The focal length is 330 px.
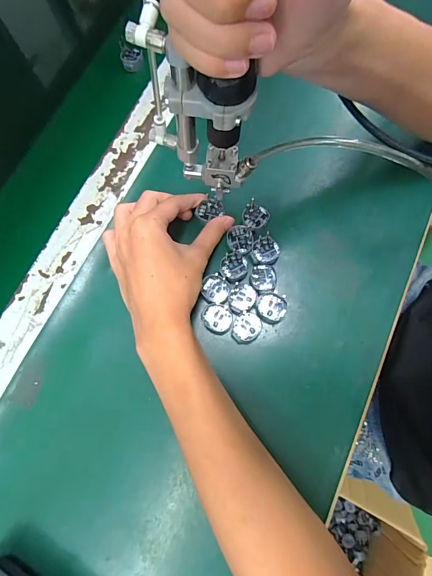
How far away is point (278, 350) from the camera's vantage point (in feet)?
0.990

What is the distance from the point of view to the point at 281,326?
0.308 meters

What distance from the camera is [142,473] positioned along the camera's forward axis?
28.2 centimetres

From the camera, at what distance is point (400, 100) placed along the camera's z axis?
243 millimetres

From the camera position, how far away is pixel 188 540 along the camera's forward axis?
26.7 cm

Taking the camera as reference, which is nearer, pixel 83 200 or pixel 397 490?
pixel 83 200

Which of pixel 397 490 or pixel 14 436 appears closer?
pixel 14 436

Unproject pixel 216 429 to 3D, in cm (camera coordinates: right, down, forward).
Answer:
(0.1, 10.0, 23.7)

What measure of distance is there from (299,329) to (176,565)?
215 millimetres

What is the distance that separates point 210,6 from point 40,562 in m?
0.386

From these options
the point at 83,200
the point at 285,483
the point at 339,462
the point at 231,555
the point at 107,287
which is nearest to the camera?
the point at 231,555

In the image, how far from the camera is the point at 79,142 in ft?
1.376

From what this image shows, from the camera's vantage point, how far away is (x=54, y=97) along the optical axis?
83.5 cm

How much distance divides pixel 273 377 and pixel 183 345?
8.7cm

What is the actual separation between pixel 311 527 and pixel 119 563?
0.157 meters

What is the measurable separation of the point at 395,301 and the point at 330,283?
0.062 meters

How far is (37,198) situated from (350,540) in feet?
3.292

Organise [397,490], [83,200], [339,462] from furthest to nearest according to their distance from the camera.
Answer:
1. [397,490]
2. [83,200]
3. [339,462]

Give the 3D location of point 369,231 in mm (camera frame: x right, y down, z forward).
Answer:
(154, -57, 334)

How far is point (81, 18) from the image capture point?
1.032 meters

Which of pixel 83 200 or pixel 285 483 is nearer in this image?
pixel 285 483

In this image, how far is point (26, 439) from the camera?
28.7cm

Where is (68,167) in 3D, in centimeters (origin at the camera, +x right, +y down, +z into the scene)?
(-18.3, -15.0, 41.3)
